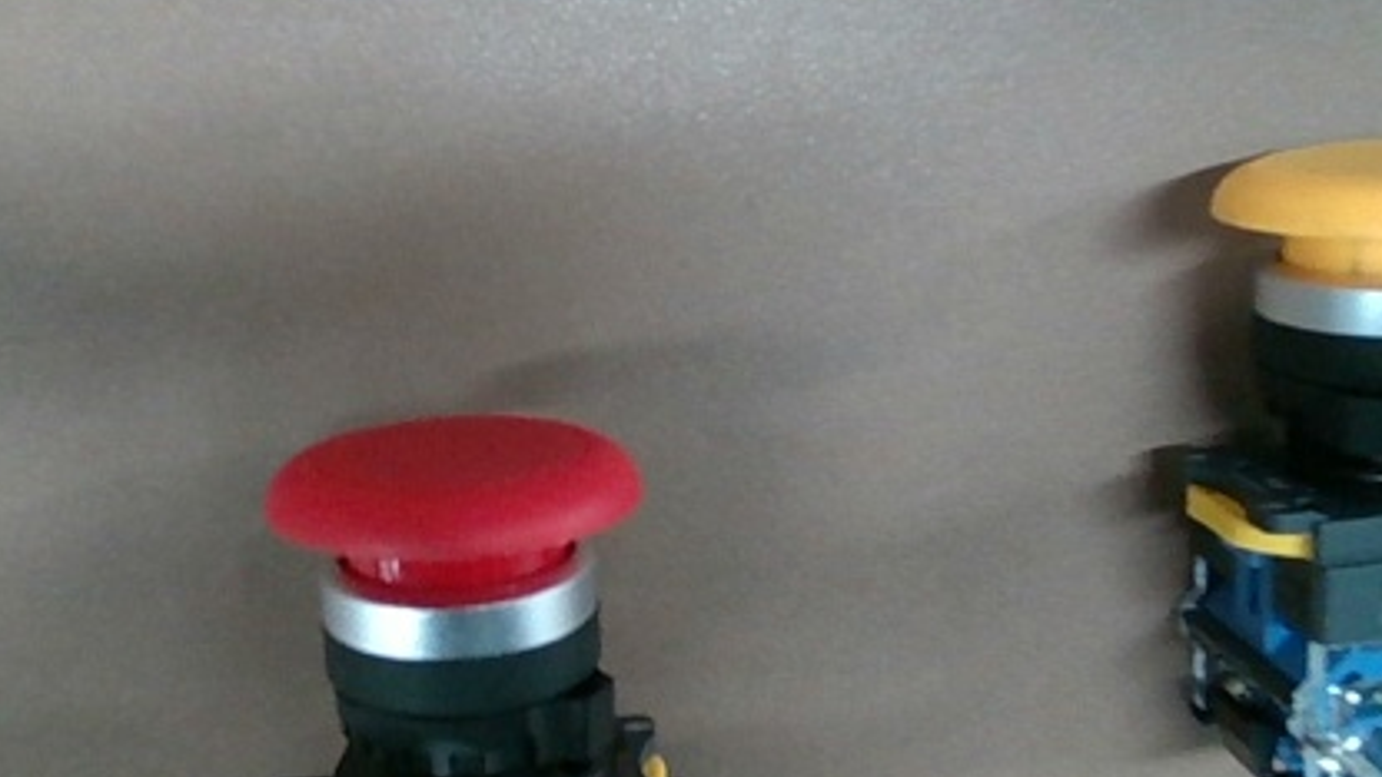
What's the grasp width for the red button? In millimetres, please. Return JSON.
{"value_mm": 38}

